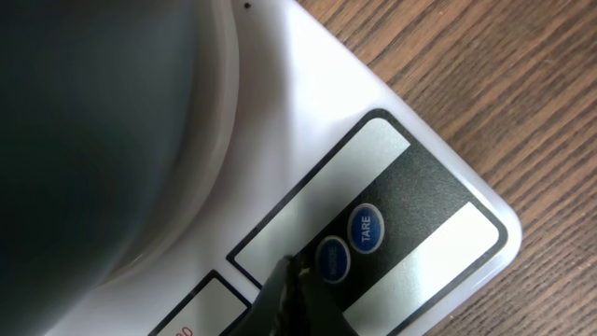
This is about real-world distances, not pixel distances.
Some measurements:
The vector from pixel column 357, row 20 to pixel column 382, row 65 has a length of 1.9 centimeters.
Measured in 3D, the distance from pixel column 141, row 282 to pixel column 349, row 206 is 7.7 centimeters.
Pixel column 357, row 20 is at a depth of 10.9 centimeters.
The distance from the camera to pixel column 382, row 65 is 10.8 centimeters.
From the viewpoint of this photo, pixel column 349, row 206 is 9.3 centimeters away.
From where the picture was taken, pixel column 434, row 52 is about 10.4 centimeters away.
